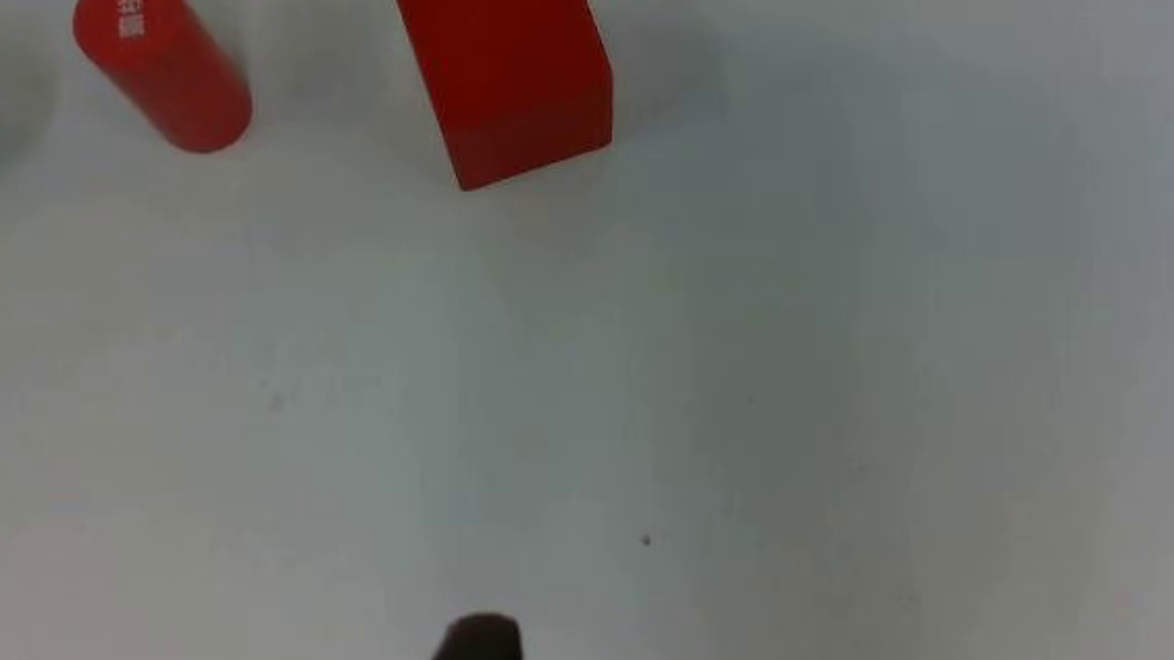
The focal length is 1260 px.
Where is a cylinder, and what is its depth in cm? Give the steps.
Location: (161, 59)
Endpoints: (127, 96), (203, 24)
Apparent size = √((203 - 127)² + (96 - 24)²) = 105 px
Physical size ≈ 2.8 cm
Depth = focal length × physical size / apparent size = 1260 × 2.8 / 105 = 33.6 cm
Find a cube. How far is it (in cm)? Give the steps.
Location: (502, 57)
Endpoints: (425, 84), (595, 27)
Apparent size = √((595 - 425)² + (84 - 27)²) = 179 px
Physical size ≈ 4.8 cm
Depth = focal length × physical size / apparent size = 1260 × 4.8 / 179 = 33.8 cm
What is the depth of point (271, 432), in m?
0.36
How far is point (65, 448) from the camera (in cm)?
36.5
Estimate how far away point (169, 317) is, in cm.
37.4
